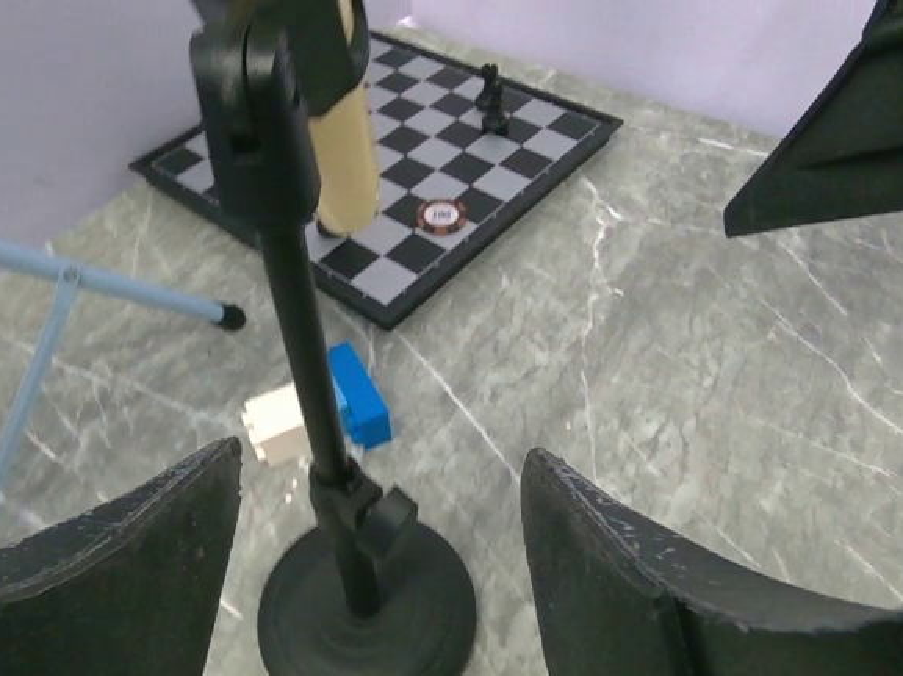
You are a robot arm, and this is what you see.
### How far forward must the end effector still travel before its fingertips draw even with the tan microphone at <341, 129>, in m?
About 0.131 meters along the axis.

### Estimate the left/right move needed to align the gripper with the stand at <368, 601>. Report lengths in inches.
Looks like 0.5 inches to the left.

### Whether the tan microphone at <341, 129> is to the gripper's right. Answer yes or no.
No

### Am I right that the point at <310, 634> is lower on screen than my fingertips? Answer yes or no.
Yes.

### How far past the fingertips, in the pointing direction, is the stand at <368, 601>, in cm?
About 4.5 centimeters, forward only.

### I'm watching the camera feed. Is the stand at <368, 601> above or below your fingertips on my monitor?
The stand at <368, 601> appears below the fingertips in the frame.

